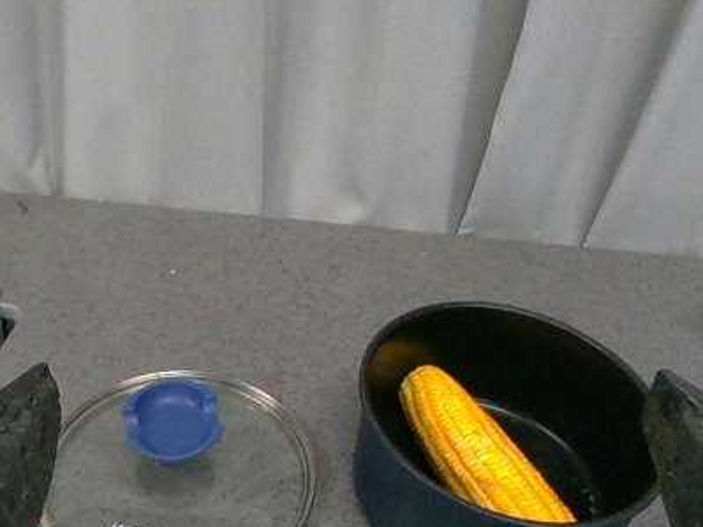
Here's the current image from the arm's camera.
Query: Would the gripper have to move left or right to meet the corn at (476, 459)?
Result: right
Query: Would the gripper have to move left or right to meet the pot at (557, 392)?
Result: right
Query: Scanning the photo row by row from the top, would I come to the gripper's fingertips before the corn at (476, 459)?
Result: yes
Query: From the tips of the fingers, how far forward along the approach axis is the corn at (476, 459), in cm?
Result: 19.9
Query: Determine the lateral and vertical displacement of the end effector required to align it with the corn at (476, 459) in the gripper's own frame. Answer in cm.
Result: right 9.7, then down 21.6
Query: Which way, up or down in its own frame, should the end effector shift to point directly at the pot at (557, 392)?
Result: down
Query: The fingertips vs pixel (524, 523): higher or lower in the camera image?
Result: higher
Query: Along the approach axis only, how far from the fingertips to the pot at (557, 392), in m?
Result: 0.276
